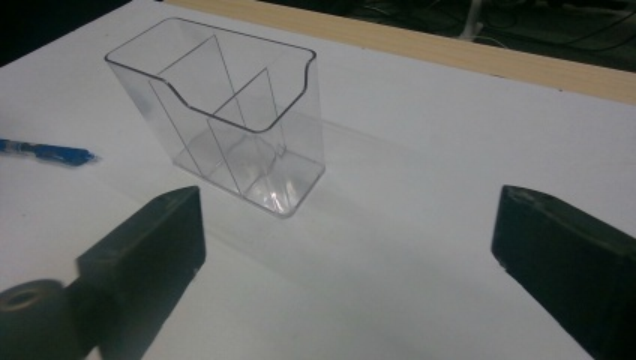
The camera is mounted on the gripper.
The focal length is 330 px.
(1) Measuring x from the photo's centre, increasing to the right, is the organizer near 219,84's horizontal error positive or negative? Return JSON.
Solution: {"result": "negative"}
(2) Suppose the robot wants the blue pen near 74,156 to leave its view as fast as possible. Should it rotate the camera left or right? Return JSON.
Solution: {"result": "right"}
